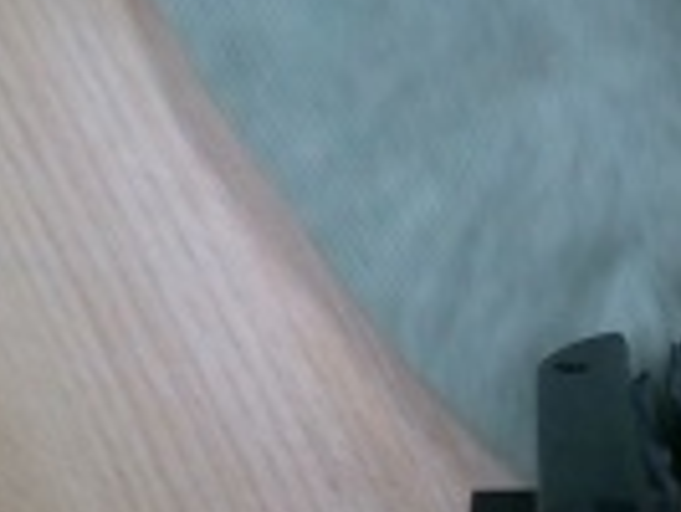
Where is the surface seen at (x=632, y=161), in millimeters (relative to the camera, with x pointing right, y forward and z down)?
(28, 105, -9)

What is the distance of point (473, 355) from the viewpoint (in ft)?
0.349

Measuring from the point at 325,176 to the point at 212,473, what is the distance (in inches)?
1.44

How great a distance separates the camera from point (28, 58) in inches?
5.85

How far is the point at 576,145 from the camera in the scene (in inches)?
4.23

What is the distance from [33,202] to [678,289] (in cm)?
8.1

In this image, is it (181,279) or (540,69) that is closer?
(540,69)

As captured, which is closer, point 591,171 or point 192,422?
point 591,171

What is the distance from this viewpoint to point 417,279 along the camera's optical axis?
11.1cm

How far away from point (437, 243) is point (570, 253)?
1.4 cm

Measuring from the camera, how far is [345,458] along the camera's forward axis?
0.407ft

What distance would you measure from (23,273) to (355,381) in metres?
0.044

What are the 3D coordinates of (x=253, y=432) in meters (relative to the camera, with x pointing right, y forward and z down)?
(-0.009, 0.128, 0.020)

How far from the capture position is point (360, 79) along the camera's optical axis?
120 mm

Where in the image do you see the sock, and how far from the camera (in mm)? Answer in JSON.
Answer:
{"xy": [627, 17], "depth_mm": 110}

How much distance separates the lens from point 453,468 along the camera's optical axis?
11.9 cm

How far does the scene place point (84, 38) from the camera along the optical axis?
14.7 centimetres
